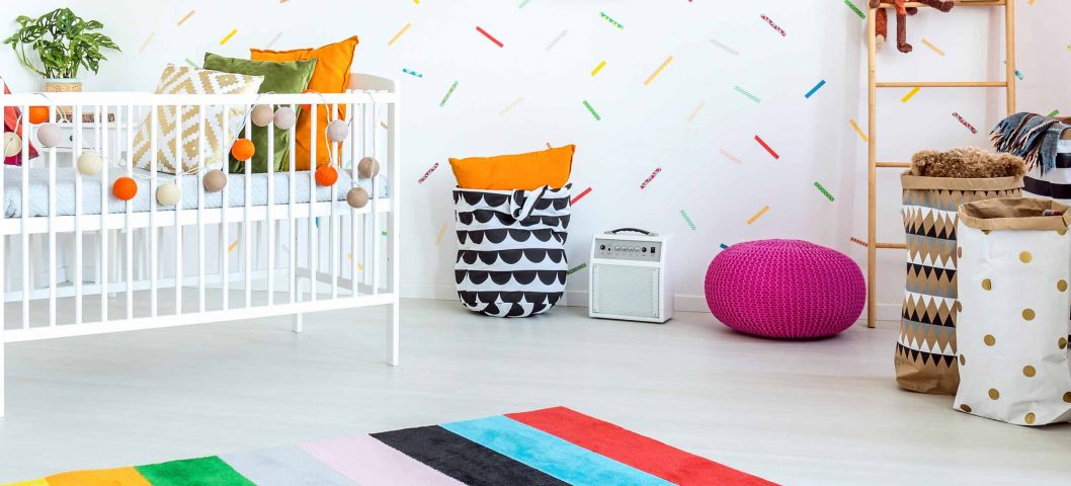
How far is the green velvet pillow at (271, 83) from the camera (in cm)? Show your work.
Endpoints: (258, 60), (258, 173)
Real size ~ 29.1 cm
Size in the image = 173 - 60 = 113 px
Focal length ~ 1090 px
Distance = focal length * real size / size in the image = 1090 * 29.1 / 113 = 280.7 cm
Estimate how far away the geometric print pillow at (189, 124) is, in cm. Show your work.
Endpoints: (133, 165), (263, 77)
Real size ~ 37.6 cm
Size in the image = sqrt((263 - 133)**2 + (165 - 77)**2) = 157 px
Distance = focal length * real size / size in the image = 1090 * 37.6 / 157 = 261.0 cm
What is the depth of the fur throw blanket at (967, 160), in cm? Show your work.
Endpoints: (909, 163), (1025, 164)
Real size ~ 26.2 cm
Size in the image = sqrt((1025 - 909)**2 + (164 - 163)**2) = 116 px
Distance = focal length * real size / size in the image = 1090 * 26.2 / 116 = 246.2 cm
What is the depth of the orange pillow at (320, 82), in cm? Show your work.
Endpoints: (304, 48), (304, 170)
Real size ~ 32.8 cm
Size in the image = 170 - 48 = 122 px
Distance = focal length * real size / size in the image = 1090 * 32.8 / 122 = 293.0 cm
